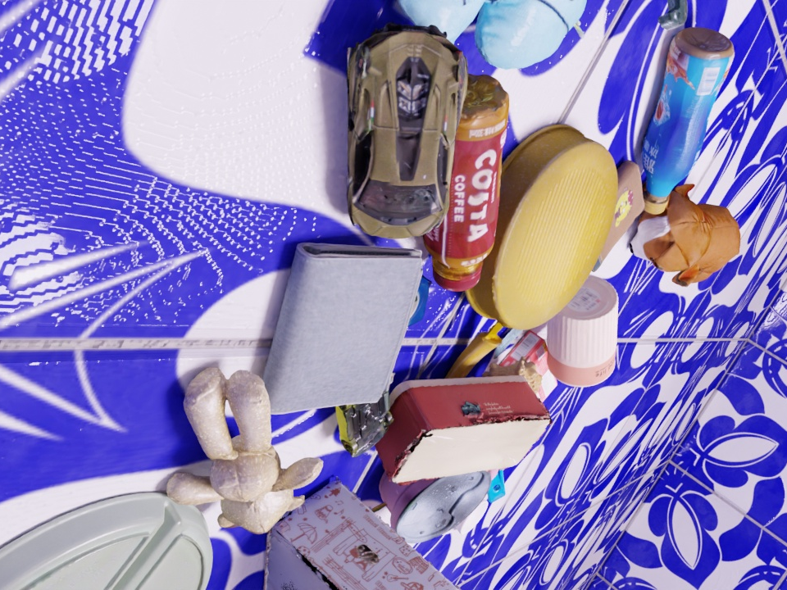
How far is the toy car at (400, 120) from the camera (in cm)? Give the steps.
Opposite edges: (407, 25), (407, 238)
Physical size ~ 13.2 cm
Size in the image = 238 - 25 = 213 px
Focal length ~ 750 px
Distance from the camera = focal length * physical size / size in the image = 750 * 13.2 / 213 = 46.5 cm
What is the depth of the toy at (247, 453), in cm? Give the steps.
Opposite edges: (185, 392), (322, 468)
Physical size ~ 11.0 cm
Size in the image = sqrt((322 - 185)**2 + (468 - 392)**2) = 157 px
Distance from the camera = focal length * physical size / size in the image = 750 * 11.0 / 157 = 52.5 cm
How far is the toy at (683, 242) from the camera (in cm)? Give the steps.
Opposite edges: (643, 213), (721, 268)
Physical size ~ 12.9 cm
Size in the image = sqrt((721 - 643)**2 + (268 - 213)**2) = 95 px
Distance from the camera = focal length * physical size / size in the image = 750 * 12.9 / 95 = 101.8 cm
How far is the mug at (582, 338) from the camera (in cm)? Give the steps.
Opposite edges: (589, 276), (584, 387)
Physical size ~ 12.9 cm
Size in the image = sqrt((589 - 584)**2 + (387 - 276)**2) = 111 px
Distance from the camera = focal length * physical size / size in the image = 750 * 12.9 / 111 = 87.2 cm
